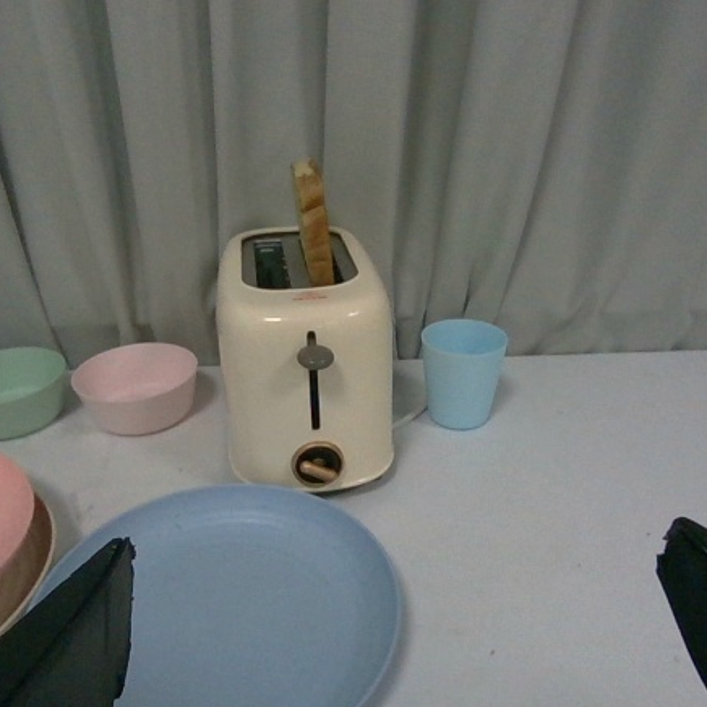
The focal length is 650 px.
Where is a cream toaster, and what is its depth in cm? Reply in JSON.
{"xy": [305, 349], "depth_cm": 43.0}
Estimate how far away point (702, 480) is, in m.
0.527
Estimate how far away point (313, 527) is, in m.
0.470
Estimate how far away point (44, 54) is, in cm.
51.2
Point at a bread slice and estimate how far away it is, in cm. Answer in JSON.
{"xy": [308, 185], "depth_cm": 47.5}
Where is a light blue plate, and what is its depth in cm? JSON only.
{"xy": [265, 631], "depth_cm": 40.2}
